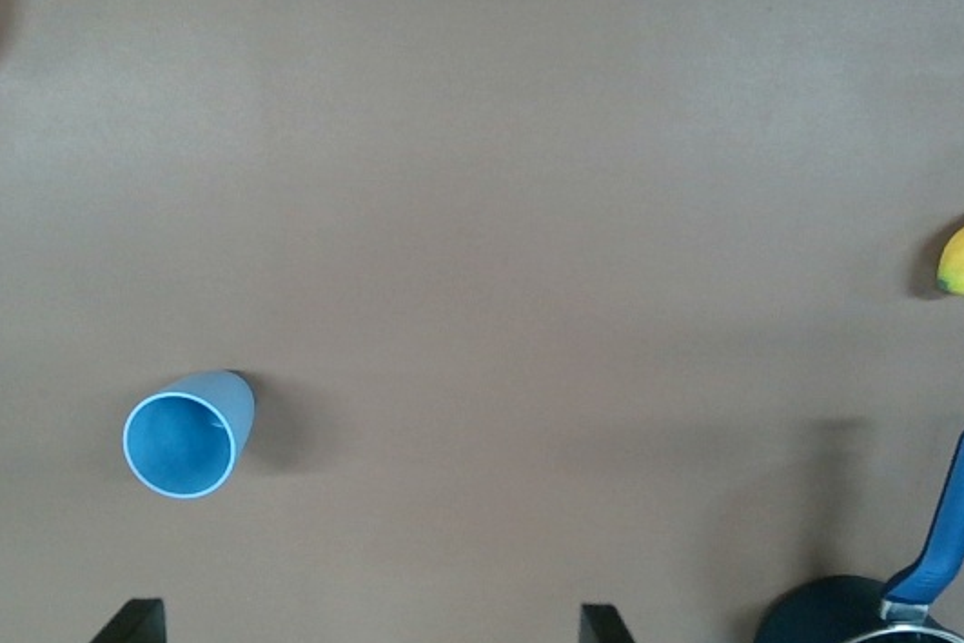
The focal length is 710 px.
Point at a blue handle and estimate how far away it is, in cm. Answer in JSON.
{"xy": [923, 580], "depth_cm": 52.5}
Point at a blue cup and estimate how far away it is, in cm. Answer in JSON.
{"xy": [186, 435], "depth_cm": 55.3}
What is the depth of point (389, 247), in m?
0.551
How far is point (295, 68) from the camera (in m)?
0.519
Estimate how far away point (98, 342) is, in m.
0.574
